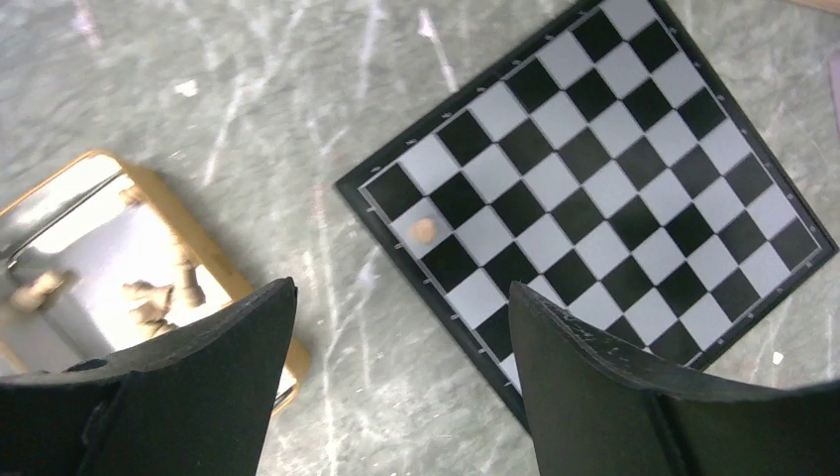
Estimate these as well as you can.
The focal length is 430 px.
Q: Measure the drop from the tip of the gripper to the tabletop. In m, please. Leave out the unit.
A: 0.166
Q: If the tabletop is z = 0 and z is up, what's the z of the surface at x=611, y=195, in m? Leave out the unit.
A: 0.017
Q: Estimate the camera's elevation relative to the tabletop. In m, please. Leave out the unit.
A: 0.315
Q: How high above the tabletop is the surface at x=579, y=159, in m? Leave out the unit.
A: 0.017
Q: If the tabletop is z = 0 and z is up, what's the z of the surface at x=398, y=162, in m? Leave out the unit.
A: 0.016
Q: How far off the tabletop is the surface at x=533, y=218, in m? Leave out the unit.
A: 0.017
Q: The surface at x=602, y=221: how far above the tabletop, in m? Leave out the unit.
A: 0.017
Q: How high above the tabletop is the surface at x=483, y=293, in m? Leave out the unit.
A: 0.017
